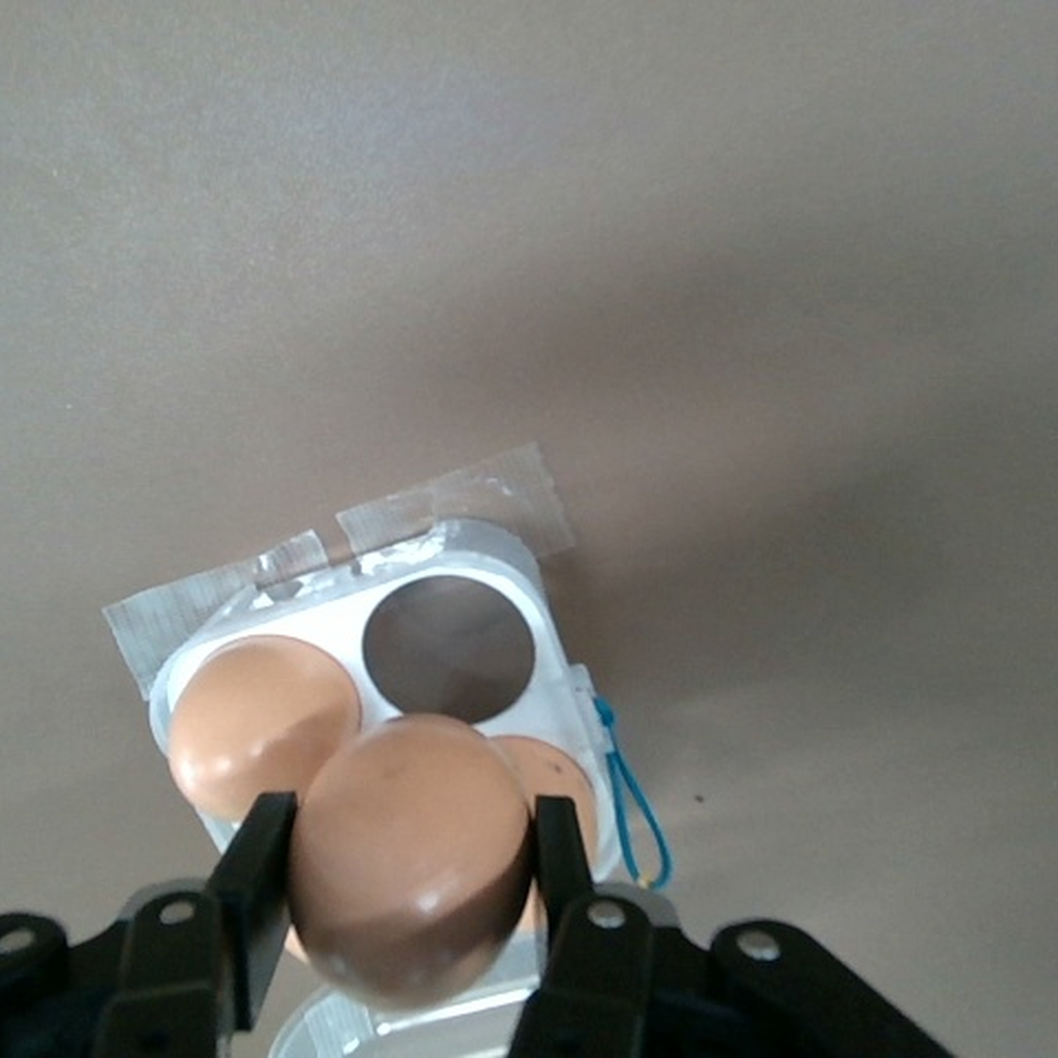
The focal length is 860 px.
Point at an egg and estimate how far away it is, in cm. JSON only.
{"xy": [408, 854], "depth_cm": 13.3}
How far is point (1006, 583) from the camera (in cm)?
22.7
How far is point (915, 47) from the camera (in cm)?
18.9
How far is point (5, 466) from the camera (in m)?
0.227
